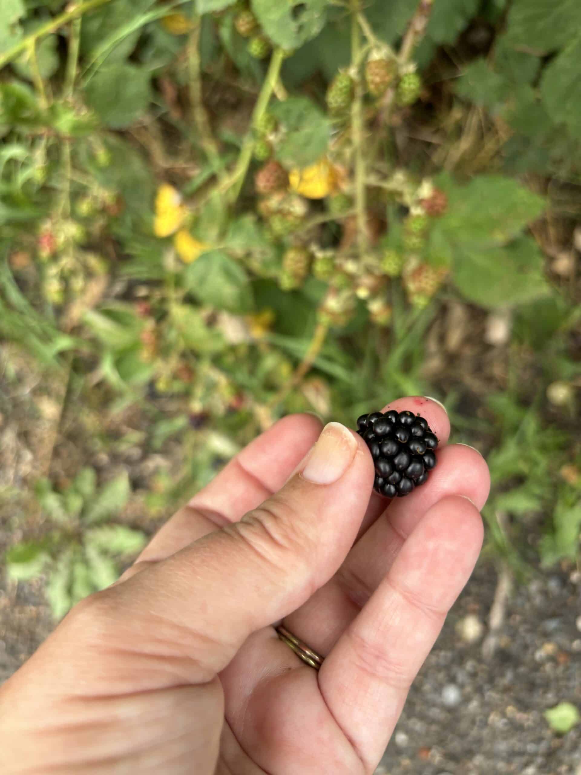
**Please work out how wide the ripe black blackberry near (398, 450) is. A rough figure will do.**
2 centimeters, roughly.

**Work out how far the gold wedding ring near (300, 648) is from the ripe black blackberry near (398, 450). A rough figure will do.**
I get 6 centimeters.

